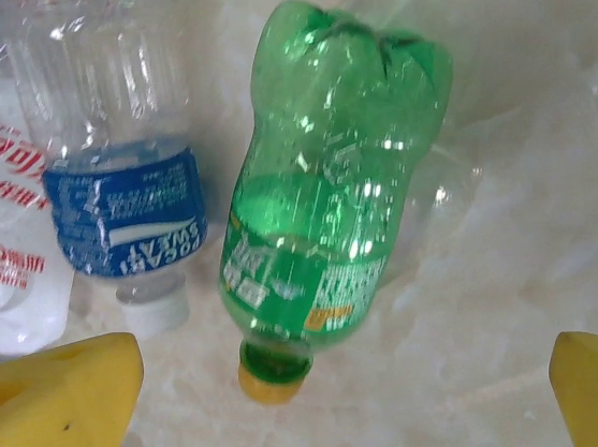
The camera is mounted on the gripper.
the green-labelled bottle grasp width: 2.2 in
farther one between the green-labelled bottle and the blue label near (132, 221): The blue label
